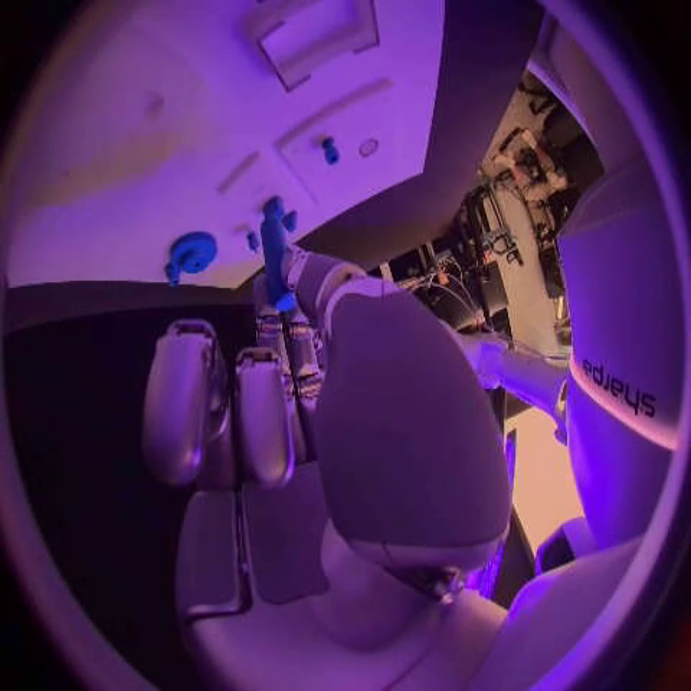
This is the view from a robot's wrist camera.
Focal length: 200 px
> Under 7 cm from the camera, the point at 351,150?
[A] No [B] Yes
[A]
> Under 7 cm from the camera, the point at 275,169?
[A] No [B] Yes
[A]
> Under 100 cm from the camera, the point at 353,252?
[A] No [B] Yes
[B]
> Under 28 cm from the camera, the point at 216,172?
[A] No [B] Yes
[B]
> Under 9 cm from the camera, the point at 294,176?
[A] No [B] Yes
[A]
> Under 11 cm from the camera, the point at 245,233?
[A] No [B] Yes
[A]
